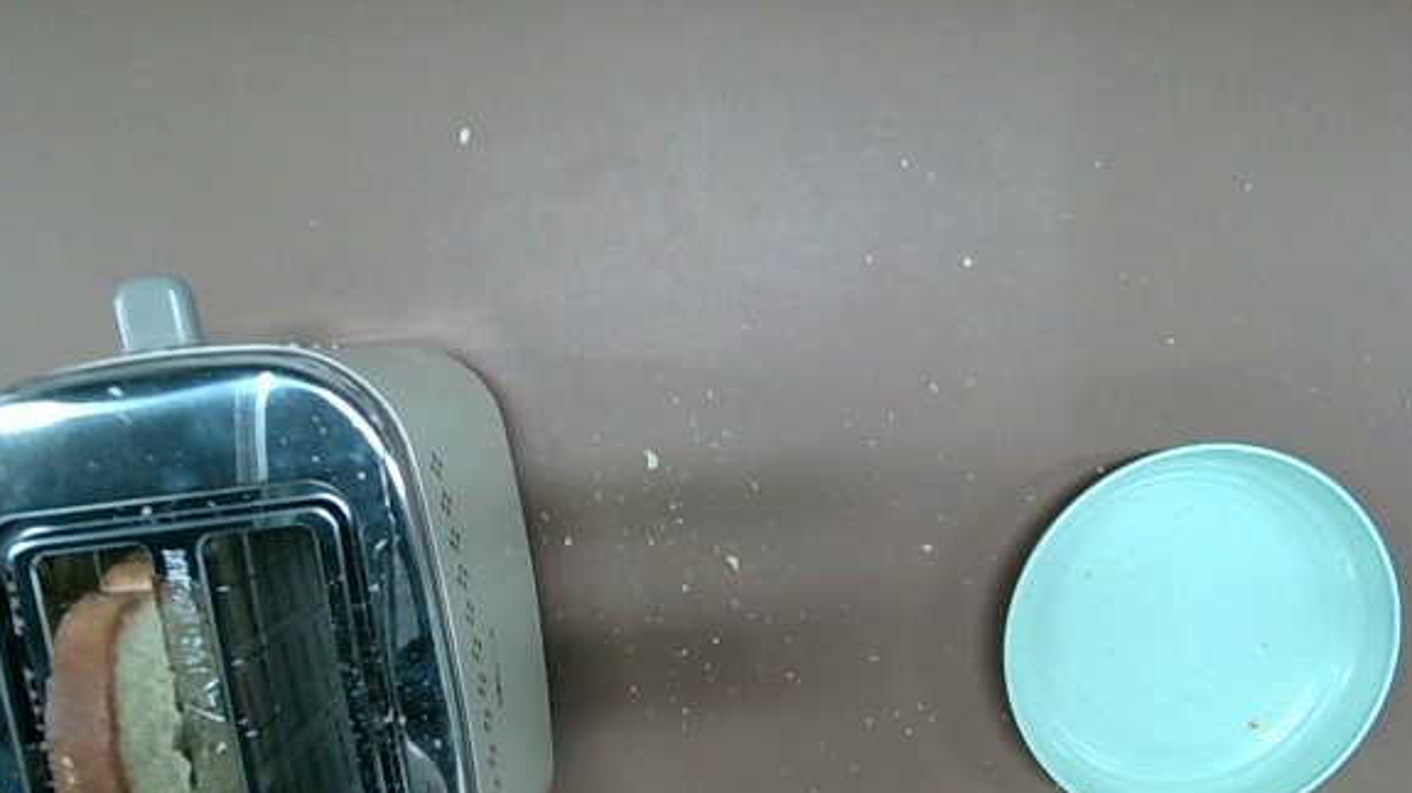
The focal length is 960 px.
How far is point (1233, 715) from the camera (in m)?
0.492
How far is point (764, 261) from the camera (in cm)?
46.1
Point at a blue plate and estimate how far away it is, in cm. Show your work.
Position in the image: (1204, 632)
Endpoints: (1020, 728), (1383, 547)
Size in pixels = √((1383 - 1020)² + (728 - 547)²) = 406 px
Actual size ≈ 20.0 cm
Distance from the camera = focal length · actual size / size in pixels = 960 · 20.0 / 406 = 47.3 cm
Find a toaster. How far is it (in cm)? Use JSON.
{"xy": [325, 492], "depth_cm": 28.8}
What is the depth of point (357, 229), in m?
0.454
